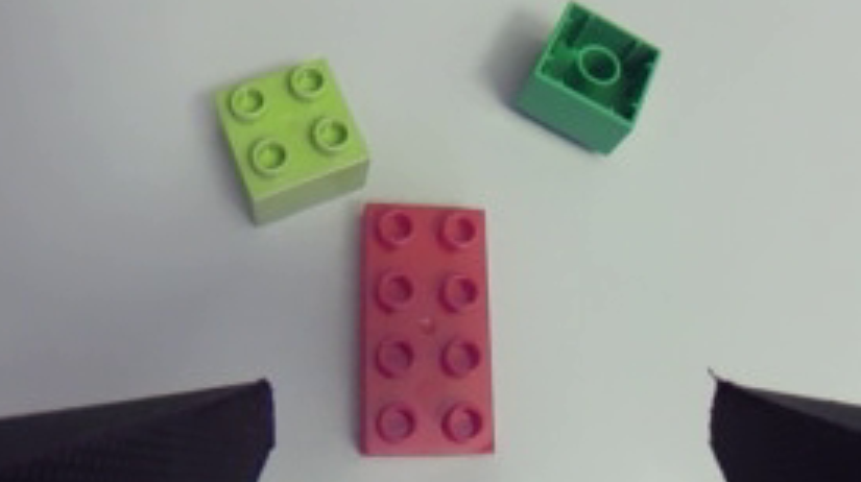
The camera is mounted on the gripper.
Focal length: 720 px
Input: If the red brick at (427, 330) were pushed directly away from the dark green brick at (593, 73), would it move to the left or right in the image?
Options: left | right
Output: left
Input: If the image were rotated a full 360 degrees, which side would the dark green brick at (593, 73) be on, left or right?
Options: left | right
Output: right
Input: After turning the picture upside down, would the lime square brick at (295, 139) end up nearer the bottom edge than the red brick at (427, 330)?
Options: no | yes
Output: yes
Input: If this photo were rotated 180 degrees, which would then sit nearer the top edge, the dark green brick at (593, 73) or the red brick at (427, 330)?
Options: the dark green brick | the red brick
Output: the red brick
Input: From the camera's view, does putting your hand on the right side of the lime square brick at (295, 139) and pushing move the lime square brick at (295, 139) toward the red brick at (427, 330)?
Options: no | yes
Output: no
